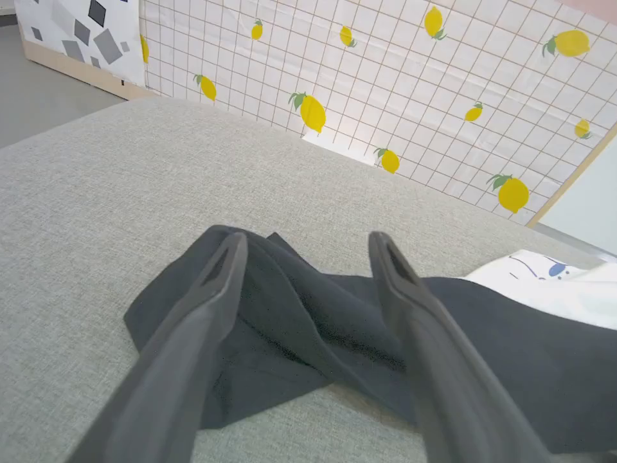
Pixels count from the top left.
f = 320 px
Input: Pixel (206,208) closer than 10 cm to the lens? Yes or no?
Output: No
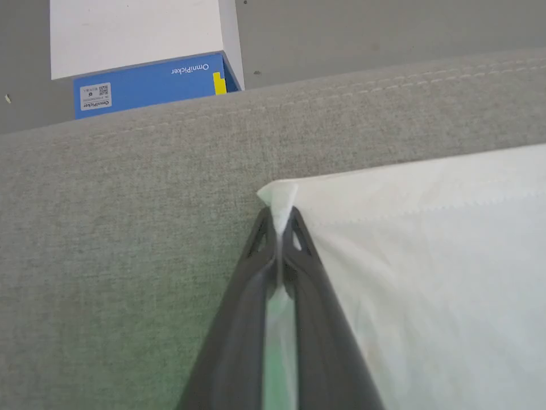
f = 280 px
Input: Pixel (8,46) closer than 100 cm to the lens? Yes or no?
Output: Yes
